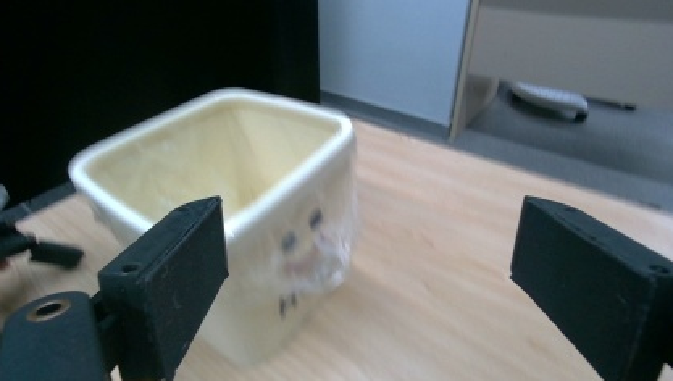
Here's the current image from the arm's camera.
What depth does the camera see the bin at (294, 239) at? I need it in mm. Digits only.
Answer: 238
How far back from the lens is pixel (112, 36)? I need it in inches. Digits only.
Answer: 43.8
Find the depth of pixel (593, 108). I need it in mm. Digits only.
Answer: 1810
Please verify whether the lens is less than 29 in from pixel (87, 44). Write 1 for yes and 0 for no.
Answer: 0
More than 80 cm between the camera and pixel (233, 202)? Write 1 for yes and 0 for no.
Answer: 0
